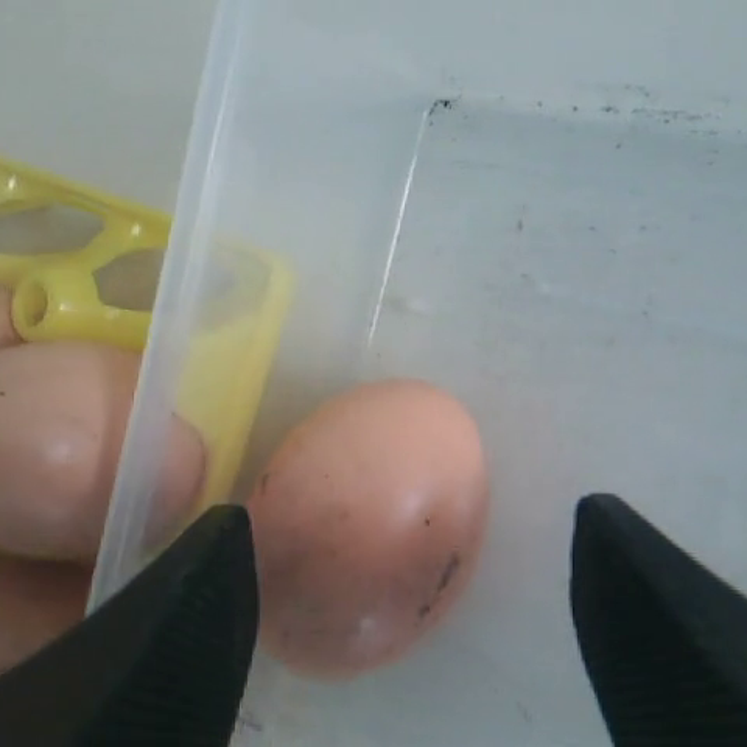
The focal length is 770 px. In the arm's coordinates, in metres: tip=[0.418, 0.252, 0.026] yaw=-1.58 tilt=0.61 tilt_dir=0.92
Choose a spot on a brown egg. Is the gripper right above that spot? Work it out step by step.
Brown egg: at (368, 505)
Where the gripper would land: (425, 551)
Gap right in the picture ≈ -0.008 m
Gap up in the picture ≈ 0.008 m
Picture right, in the arm's axes = (cos(yaw), sin(yaw)) = (cos(-1.58), sin(-1.58)) = (-0.009, -1.000)
Picture up, in the arm's axes = (-sin(yaw), cos(yaw)) = (1.000, -0.009)
Move = gap right × picture right + gap up × picture up = -0.008 × (-0.009, -1.000) + 0.008 × (1.000, -0.009) = (0.008, 0.008) m
Goal = tip + move = (0.418, 0.252) + (0.008, 0.008) = (0.426, 0.260) m
Distance to move = √(0.008² + 0.008²) = 0.011 m
Lined up (within 0.02 m)? 0.011 < 0.02, so yes
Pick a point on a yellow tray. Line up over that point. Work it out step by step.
Yellow tray: at (87, 288)
Where the gripper would land: (425, 551)
Gap right in the picture ≈ -0.085 m
Gap up in the picture ≈ 0.044 m
Picture right, in the arm's axes = (cos(yaw), sin(yaw)) = (cos(-1.58), sin(-1.58)) = (-0.009, -1.000)
Picture up, in the arm's axes = (-sin(yaw), cos(yaw)) = (1.000, -0.009)
Move = gap right × picture right + gap up × picture up = -0.085 × (-0.009, -1.000) + 0.044 × (1.000, -0.009) = (0.045, 0.085) m
Goal = tip + move = (0.418, 0.252) + (0.045, 0.085) = (0.463, 0.337) m
Distance to move = √(0.045² + 0.085²) = 0.096 m
Already lined up (within 0.02 m)? 0.096 ≥ 0.02, so no
